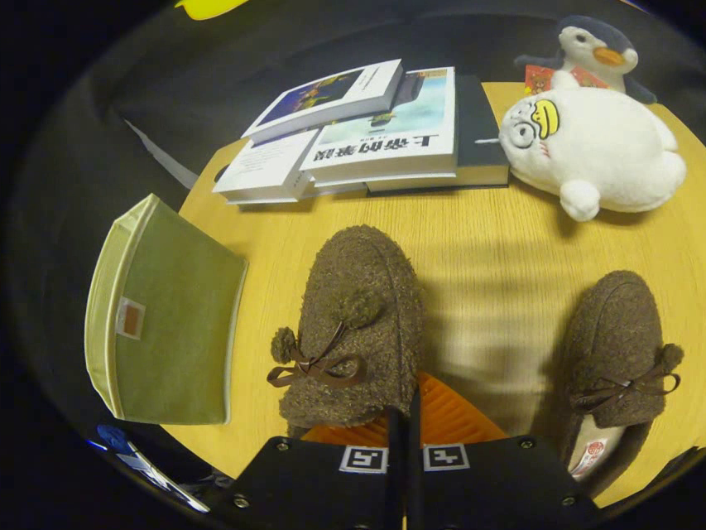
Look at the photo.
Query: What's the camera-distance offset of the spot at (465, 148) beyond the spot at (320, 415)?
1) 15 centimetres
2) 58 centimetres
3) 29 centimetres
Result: 1) 15 centimetres
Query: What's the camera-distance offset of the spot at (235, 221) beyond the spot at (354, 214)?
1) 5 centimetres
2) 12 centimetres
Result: 2) 12 centimetres
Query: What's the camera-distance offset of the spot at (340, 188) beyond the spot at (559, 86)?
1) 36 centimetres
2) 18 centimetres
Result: 2) 18 centimetres
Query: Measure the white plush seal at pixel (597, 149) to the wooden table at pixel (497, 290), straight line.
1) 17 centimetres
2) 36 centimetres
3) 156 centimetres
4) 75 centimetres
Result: 1) 17 centimetres
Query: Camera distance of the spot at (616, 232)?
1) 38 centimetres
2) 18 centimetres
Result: 2) 18 centimetres
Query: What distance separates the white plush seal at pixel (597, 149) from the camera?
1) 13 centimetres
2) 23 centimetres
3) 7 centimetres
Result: 1) 13 centimetres
